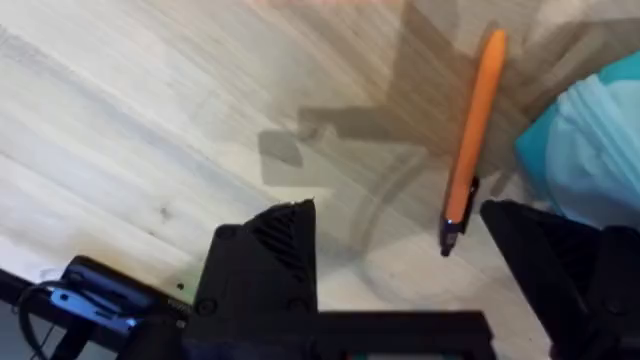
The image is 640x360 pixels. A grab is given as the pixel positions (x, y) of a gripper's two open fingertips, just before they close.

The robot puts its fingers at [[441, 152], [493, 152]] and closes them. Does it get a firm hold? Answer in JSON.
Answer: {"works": true}

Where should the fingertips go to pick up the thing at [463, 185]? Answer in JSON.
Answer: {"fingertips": [[435, 163], [494, 163]]}

